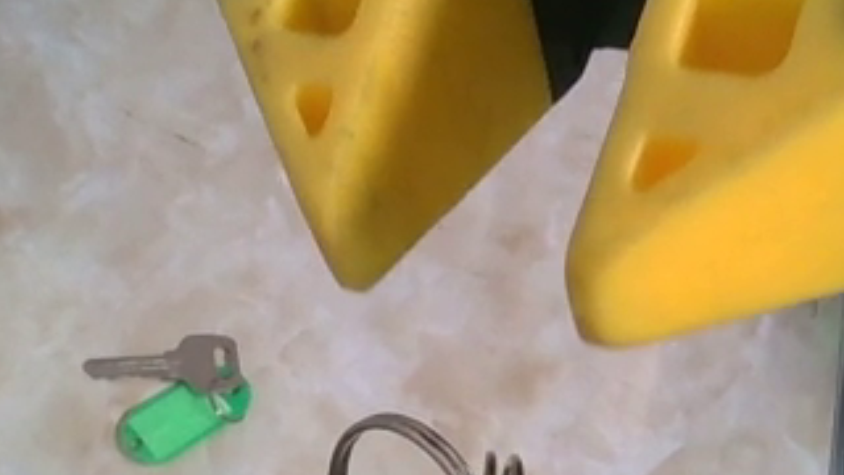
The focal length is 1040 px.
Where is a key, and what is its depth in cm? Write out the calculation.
Pixel: (204, 360)
Endpoints: (83, 365), (238, 365)
Size in the image = 238 - 83 = 155 px
Actual size ≈ 5.3 cm
Depth = focal length × actual size / size in the image = 1040 × 5.3 / 155 = 35.6 cm
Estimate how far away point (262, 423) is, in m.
0.375
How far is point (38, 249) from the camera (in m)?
0.376
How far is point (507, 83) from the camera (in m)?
0.146
